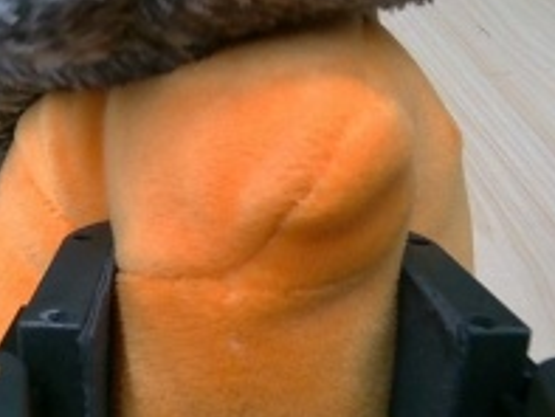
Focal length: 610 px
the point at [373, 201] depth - 8 centimeters
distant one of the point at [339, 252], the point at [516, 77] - the point at [516, 77]
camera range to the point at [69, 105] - 9 centimeters
